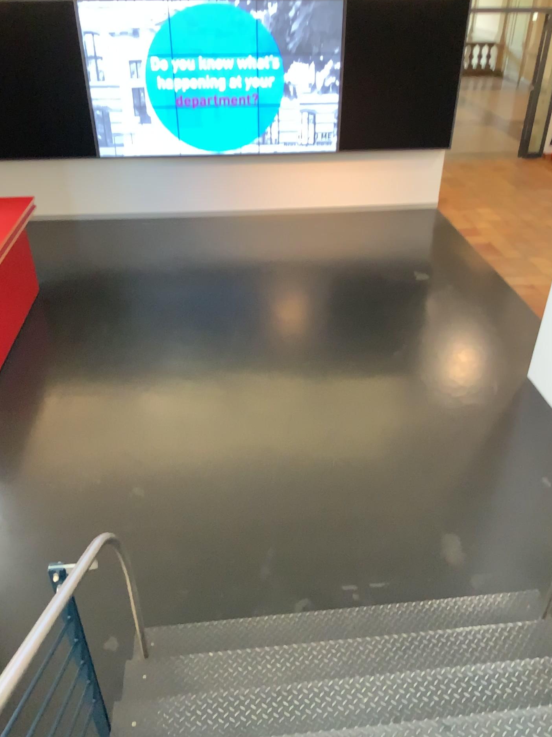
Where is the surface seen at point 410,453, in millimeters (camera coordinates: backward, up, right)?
(-4618, -626, 982)

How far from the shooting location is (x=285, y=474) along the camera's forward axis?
4.46 metres

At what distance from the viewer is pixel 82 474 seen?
14.4ft

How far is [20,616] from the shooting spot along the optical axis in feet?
11.7

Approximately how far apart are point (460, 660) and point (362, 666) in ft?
1.44

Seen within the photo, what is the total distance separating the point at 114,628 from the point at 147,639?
272mm

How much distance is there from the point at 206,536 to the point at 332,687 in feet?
4.89

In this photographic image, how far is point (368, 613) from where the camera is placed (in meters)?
3.36

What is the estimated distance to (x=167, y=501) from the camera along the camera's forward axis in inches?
166

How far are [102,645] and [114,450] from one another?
1655mm

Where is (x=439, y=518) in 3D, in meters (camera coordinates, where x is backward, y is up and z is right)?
(-4.09, -0.98, 1.06)

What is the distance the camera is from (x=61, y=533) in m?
3.94

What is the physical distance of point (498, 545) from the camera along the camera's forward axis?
153 inches

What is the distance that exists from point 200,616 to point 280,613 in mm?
429

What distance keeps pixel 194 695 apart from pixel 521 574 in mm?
2010

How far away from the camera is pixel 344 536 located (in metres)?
3.98

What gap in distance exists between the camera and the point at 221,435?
189 inches

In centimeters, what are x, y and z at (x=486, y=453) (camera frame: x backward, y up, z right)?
(-462, -63, 155)
